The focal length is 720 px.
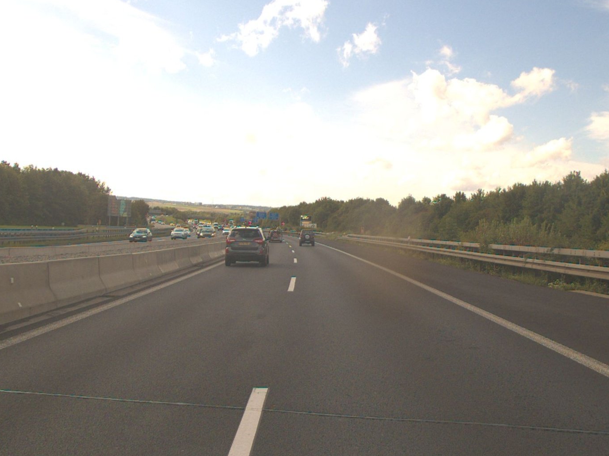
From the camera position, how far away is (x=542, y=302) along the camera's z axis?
16.2 meters

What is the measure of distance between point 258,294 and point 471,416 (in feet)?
39.0

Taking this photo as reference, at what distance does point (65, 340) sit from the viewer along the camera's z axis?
10105 mm

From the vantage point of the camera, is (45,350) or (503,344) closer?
(45,350)

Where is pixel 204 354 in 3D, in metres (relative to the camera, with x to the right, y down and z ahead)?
(-1.25, 1.52, 9.02)

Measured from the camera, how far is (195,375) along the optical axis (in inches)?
302

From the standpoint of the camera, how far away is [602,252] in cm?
1958

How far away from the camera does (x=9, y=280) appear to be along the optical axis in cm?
1235

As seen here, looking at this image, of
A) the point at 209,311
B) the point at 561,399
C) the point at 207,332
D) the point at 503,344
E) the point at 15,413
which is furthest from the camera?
the point at 209,311

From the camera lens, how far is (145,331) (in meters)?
11.1

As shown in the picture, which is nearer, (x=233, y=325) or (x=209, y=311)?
(x=233, y=325)

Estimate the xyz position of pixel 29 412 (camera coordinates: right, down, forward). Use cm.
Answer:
(-233, 149, 609)

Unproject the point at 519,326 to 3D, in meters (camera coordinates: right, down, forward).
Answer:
(3.56, 1.56, 11.89)

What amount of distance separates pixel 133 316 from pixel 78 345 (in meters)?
3.45

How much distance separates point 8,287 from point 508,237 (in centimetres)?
2101

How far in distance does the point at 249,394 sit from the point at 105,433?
1.66 metres

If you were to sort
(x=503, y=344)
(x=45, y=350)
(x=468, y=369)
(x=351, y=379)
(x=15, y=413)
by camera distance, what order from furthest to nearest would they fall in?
(x=503, y=344) > (x=45, y=350) > (x=468, y=369) > (x=351, y=379) > (x=15, y=413)

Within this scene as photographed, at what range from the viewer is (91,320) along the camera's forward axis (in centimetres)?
1228

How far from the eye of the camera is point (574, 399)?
6.69 meters

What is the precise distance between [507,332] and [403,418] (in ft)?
18.0

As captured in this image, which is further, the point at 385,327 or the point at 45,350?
the point at 385,327

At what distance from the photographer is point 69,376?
7545 mm

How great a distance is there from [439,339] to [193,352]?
3518 mm
